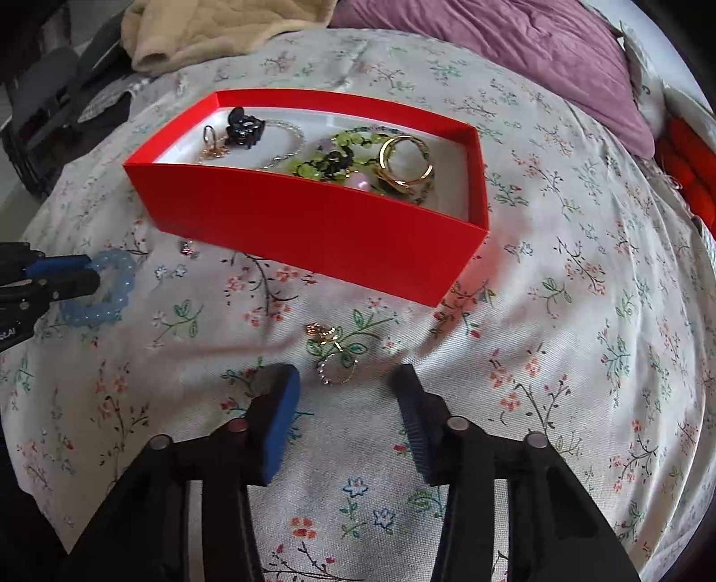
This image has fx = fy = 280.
Tell me how far into the scene the spot at column 283, row 140 sits, measured from the camera. Answer in a sentence.

The depth is 14 centimeters.

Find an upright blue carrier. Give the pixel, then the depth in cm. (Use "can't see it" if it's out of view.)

can't see it

Point to a red box, then give the depth in cm. (Use "can't see it" if it's out of view.)

column 313, row 223, 11 centimeters

